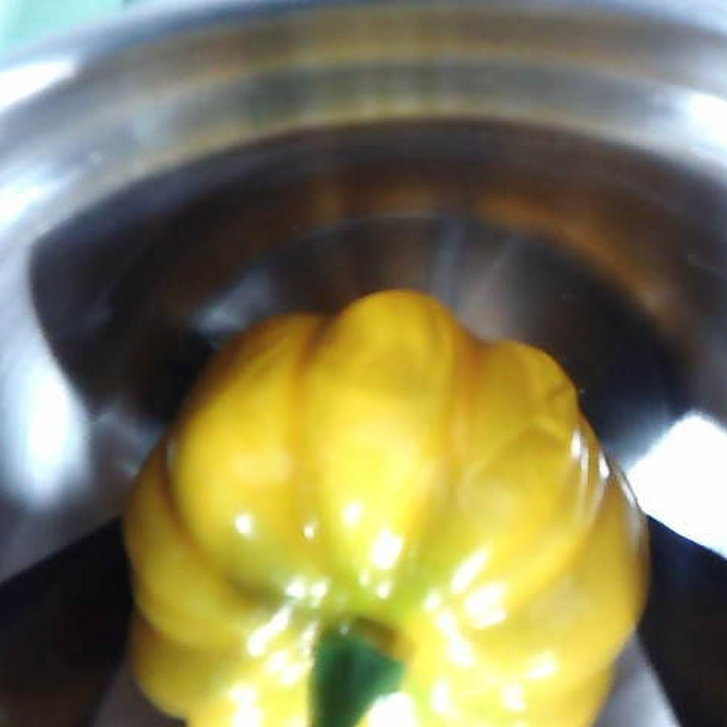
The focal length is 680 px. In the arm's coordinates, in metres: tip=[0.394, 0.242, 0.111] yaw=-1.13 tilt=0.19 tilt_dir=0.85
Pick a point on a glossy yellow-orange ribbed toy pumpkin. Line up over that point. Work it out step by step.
Glossy yellow-orange ribbed toy pumpkin: at (388, 517)
Where the gripper would land: (390, 525)
Gap right in the image ~ 0.002 m
Gap up in the image ~ 0.021 m
Image right, in the arm's axes = (cos(yaw), sin(yaw)) = (cos(-1.13), sin(-1.13)) = (0.427, -0.904)
Image up, in the arm's axes = (-sin(yaw), cos(yaw)) = (0.904, 0.427)
Move = gap right * image right + gap up * image up = 0.002 * (0.427, -0.904) + 0.021 * (0.904, 0.427) = (0.020, 0.007) m
Goal = tip + move = (0.394, 0.242) + (0.020, 0.007) = (0.414, 0.249) m
Distance to move = sqrt(0.020**2 + 0.007**2) = 0.021 m
Lined up to begin with (within 0.02 m)? 0.021 >= 0.02, so no
